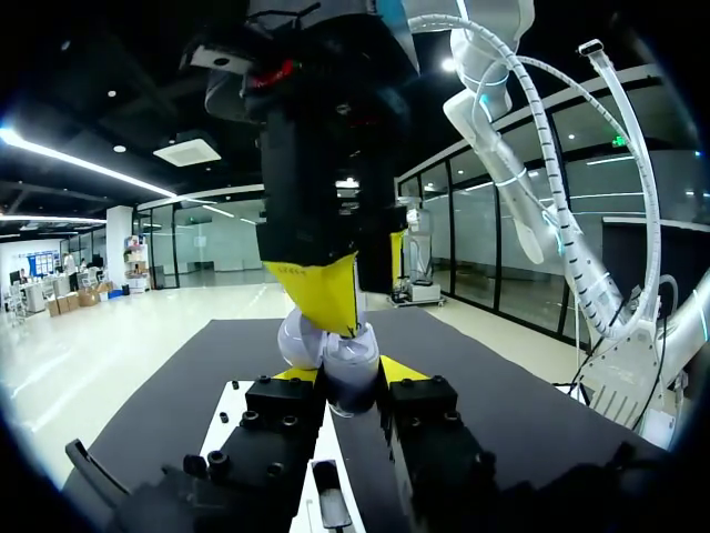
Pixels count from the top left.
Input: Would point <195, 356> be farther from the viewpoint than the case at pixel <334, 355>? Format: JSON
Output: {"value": true}
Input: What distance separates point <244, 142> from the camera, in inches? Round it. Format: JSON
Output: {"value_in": 118}
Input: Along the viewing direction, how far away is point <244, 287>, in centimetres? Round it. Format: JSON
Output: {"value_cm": 454}
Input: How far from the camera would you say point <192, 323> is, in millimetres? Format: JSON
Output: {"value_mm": 2310}
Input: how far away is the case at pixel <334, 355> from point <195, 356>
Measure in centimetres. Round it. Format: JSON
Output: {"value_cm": 47}
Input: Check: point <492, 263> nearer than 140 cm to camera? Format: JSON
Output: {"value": false}
